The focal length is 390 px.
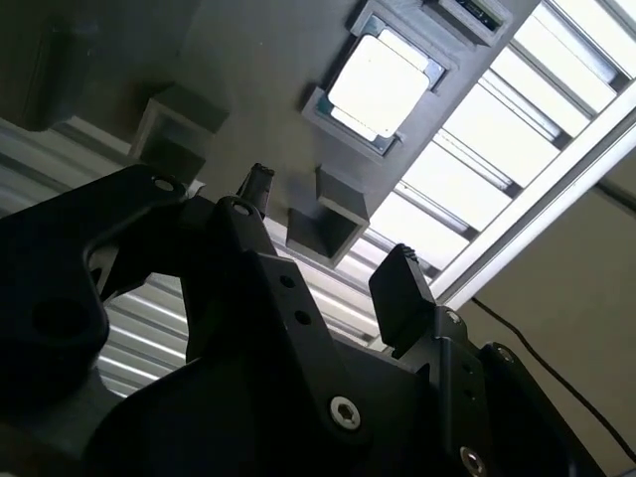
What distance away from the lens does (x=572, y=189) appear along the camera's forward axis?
25.6cm

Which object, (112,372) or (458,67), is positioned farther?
(112,372)

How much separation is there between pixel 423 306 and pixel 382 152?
0.408ft

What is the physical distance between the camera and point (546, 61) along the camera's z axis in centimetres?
21.7

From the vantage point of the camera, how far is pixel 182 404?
0.061 m

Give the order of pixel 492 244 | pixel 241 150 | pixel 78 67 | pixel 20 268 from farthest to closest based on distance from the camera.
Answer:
pixel 492 244 → pixel 241 150 → pixel 78 67 → pixel 20 268

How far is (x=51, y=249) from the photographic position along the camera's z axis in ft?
0.223

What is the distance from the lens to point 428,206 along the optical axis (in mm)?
263

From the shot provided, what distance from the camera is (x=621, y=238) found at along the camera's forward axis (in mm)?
501

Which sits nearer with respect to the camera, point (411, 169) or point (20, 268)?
point (20, 268)

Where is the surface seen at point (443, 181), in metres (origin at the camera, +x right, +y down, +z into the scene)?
(0.082, -0.037, 0.254)

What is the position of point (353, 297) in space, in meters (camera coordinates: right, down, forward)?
(0.028, 0.046, 0.302)

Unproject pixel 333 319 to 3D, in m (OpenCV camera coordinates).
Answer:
(0.013, 0.065, 0.314)

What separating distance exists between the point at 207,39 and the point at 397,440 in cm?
20.4

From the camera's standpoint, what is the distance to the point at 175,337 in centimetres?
32.1

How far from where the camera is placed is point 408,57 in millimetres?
197

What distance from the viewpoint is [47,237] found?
0.070 metres

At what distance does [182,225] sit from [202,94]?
14.3 cm

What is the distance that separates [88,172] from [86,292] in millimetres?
215

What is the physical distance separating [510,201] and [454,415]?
0.221m

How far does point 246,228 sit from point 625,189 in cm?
52.7

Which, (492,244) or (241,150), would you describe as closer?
(241,150)

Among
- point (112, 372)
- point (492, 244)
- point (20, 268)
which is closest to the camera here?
point (20, 268)
